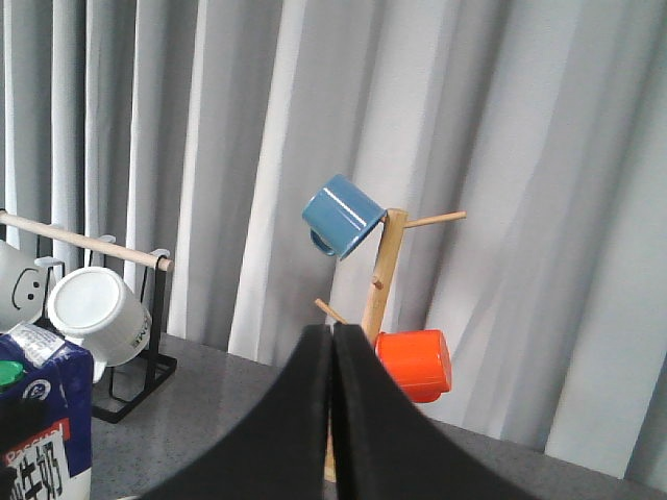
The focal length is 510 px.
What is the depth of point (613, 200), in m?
0.592
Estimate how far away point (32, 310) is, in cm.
60.2
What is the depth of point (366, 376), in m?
0.088
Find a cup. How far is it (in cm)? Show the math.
Pixel: (341, 216)
Edges: (313, 196), (363, 239)
Apparent size = √((363 - 313)² + (239 - 196)²) = 66 px
True size ≈ 7.1 cm
Distance = focal length × true size / apparent size = 510 × 7.1 / 66 = 54.9 cm
